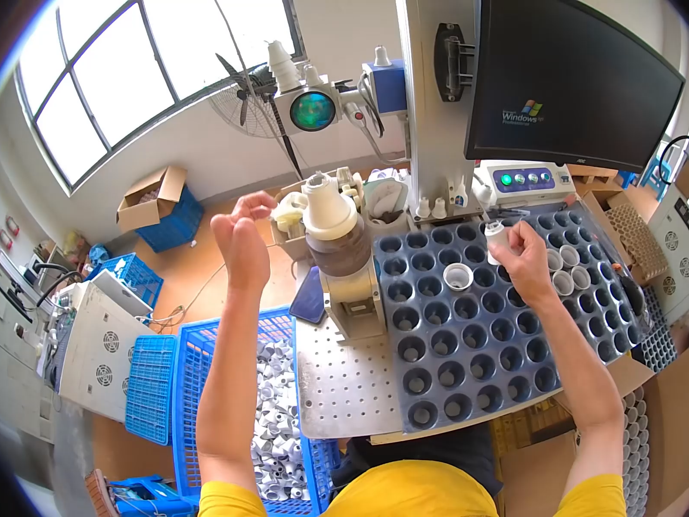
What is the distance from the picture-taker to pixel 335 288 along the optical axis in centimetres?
37.5

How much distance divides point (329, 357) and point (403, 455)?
0.246 metres

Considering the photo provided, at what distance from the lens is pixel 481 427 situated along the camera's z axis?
1.324 feet

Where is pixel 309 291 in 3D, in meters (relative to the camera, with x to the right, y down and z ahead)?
(-0.072, 0.068, 0.542)

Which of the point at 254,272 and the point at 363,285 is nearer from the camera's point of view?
the point at 254,272

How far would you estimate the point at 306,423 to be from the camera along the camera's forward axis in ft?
1.312

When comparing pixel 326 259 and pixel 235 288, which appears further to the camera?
pixel 326 259

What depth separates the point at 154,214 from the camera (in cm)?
169.1

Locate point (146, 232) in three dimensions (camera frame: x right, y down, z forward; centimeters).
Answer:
(-178.7, -25.7, 187.4)

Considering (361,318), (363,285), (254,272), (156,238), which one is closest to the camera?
(254,272)

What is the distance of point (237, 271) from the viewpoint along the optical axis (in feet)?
0.819

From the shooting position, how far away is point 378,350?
457 mm

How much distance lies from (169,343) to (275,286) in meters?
0.829

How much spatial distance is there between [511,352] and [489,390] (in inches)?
3.18

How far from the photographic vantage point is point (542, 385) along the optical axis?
328 mm

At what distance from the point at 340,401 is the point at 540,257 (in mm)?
393

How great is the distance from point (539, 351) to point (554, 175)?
55.4 cm

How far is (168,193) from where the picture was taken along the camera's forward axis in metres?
1.745

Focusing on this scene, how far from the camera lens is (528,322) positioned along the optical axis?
1.240 ft

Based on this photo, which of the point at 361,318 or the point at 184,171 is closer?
the point at 361,318

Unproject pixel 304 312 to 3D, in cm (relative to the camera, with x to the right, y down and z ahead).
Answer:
(-8.2, 10.9, 52.6)

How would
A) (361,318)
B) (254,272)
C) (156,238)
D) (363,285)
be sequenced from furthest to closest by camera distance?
1. (156,238)
2. (361,318)
3. (363,285)
4. (254,272)

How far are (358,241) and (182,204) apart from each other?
93.64 inches
